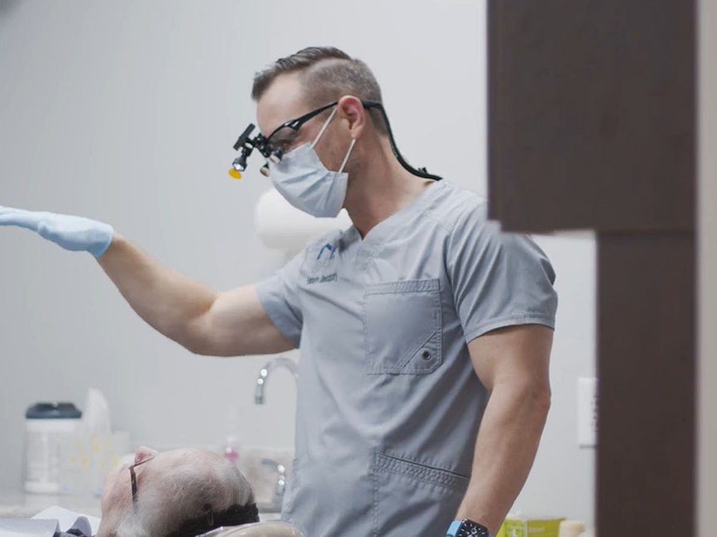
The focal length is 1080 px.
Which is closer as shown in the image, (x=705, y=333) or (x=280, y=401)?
(x=705, y=333)

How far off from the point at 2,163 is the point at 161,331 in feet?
4.67

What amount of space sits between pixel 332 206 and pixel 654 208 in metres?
1.62

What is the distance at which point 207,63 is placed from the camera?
10.8ft

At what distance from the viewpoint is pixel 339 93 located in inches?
84.5

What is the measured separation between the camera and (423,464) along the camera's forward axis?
1.92m

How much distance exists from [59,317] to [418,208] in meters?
1.74

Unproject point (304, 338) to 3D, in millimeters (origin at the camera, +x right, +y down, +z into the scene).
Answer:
(-109, 141, 2185)

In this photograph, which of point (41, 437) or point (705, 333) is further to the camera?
point (41, 437)

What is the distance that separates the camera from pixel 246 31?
325 centimetres

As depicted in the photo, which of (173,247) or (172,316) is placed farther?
(173,247)

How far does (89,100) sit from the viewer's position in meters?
3.40

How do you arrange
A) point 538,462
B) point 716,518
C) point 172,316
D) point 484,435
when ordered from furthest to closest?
point 538,462
point 172,316
point 484,435
point 716,518

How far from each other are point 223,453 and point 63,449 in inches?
18.6

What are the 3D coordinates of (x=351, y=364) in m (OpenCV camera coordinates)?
(-0.01, 0.18, 2.03)

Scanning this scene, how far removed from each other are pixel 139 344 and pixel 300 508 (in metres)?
1.41

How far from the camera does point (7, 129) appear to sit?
3.51m

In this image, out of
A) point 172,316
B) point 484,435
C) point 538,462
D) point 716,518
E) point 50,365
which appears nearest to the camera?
point 716,518

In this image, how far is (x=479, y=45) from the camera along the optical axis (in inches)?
118

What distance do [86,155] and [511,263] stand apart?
1.92 m

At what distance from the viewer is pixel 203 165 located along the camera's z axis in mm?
3263

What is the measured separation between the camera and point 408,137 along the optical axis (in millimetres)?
3045

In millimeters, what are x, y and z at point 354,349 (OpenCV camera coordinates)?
(-8, 152, 2034)
